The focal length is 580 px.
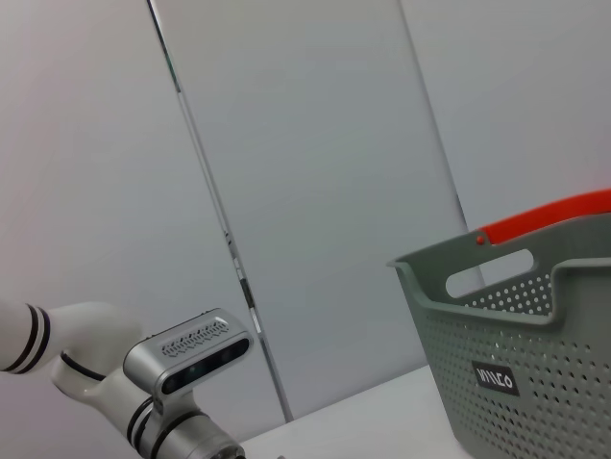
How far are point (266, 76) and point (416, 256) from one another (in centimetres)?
38.6

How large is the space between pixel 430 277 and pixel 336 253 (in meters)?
0.263

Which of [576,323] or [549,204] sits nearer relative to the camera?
[576,323]

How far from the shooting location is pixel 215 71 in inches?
33.13

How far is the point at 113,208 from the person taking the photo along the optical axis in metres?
0.809

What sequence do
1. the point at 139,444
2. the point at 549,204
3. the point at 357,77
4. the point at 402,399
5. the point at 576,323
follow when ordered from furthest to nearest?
1. the point at 357,77
2. the point at 402,399
3. the point at 549,204
4. the point at 139,444
5. the point at 576,323

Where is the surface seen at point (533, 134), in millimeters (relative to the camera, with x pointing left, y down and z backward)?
(-284, -119, -728)

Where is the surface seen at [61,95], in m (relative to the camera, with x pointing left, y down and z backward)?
(0.329, -0.181, -0.799)

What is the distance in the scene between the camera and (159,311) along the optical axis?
81.9 centimetres

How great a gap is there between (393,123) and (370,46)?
12.1cm

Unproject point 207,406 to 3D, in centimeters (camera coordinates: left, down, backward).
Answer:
(13.9, 25.1, -82.9)

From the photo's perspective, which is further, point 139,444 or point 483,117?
point 483,117

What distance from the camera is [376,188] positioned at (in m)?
0.891

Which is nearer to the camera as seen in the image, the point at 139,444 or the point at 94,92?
the point at 139,444

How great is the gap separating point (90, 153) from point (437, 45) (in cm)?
51.4

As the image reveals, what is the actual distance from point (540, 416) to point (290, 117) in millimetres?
573

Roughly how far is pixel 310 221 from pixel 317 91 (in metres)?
0.194

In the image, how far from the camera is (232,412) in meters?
0.838

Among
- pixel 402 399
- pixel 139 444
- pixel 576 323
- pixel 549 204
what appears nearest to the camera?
pixel 576 323

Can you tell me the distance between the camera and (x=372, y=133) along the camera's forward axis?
890mm

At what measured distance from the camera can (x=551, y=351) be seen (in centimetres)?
37.4

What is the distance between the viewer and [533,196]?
0.761 meters

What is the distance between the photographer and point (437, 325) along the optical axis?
523 millimetres
